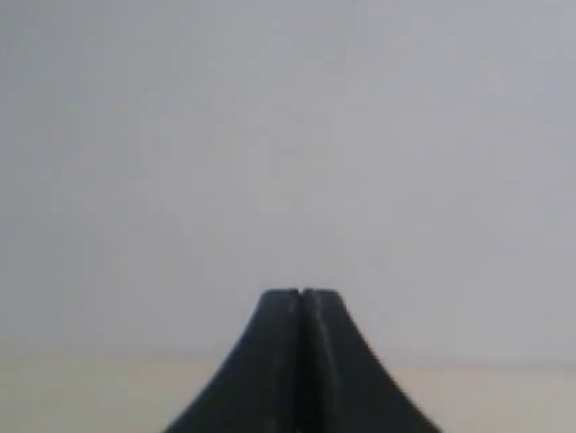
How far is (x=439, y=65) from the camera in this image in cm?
55.9

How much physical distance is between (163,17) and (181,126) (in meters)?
0.09

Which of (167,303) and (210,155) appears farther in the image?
(167,303)

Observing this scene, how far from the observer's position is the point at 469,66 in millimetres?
559

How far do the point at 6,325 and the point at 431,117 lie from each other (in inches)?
17.44

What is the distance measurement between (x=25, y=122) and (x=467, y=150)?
0.39 m

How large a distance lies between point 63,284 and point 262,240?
0.628 ft

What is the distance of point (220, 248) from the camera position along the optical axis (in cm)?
62.8

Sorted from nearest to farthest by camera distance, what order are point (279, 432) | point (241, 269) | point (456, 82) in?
1. point (279, 432)
2. point (456, 82)
3. point (241, 269)

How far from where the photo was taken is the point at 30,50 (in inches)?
22.11

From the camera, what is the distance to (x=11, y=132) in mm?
589

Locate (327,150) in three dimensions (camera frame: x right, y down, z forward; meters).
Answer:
(0.035, -0.058, 0.590)

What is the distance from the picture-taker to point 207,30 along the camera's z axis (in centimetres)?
55.2

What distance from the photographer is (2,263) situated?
25.10 inches

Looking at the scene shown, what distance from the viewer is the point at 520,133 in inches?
22.89

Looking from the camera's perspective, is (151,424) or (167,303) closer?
(151,424)

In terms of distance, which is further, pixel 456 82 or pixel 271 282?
pixel 271 282

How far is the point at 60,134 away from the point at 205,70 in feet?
0.46

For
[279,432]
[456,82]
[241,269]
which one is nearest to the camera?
[279,432]

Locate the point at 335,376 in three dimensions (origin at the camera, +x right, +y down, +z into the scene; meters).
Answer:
(0.006, 0.020, 0.088)

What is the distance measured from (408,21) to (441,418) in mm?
333

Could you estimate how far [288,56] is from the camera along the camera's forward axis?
1.834 feet

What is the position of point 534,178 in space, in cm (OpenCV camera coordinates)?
(21.9, -3.4, 59.8)
